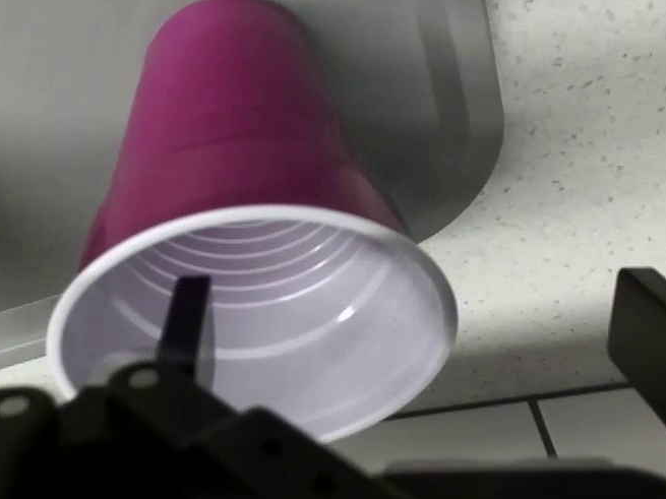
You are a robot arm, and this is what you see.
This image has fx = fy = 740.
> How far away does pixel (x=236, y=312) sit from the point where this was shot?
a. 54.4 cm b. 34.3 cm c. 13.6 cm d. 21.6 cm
d
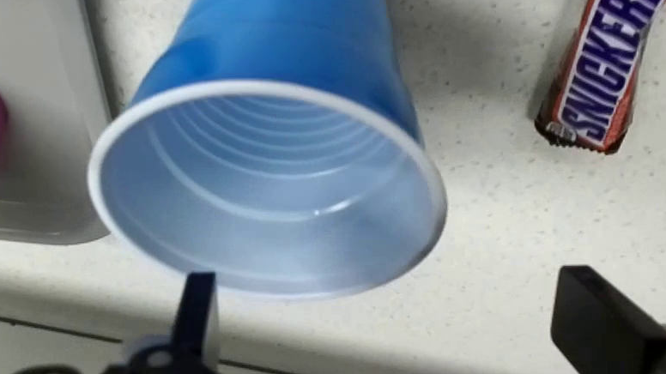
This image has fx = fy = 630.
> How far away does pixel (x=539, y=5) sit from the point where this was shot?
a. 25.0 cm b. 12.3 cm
a
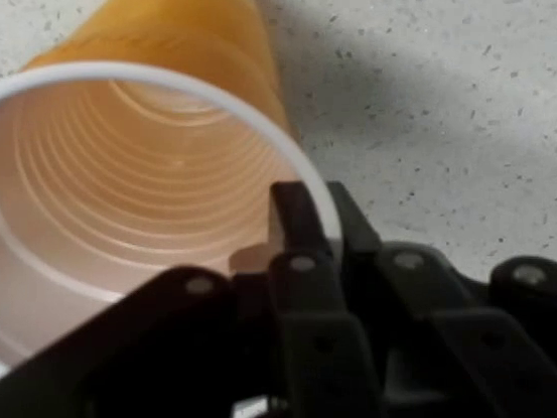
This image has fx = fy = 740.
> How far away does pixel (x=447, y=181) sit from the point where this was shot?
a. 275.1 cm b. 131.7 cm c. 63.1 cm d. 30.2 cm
d
